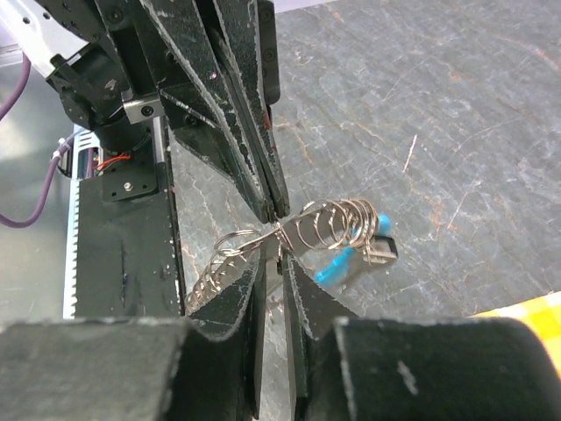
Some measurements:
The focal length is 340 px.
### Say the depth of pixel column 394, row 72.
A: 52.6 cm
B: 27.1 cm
A

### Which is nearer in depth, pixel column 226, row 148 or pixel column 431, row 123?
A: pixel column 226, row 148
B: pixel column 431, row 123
A

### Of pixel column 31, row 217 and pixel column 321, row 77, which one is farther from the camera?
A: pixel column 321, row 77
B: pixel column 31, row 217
A

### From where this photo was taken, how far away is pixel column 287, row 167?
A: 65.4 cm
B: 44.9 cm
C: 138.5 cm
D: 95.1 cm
B

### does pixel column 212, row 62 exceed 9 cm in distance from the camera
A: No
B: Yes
B

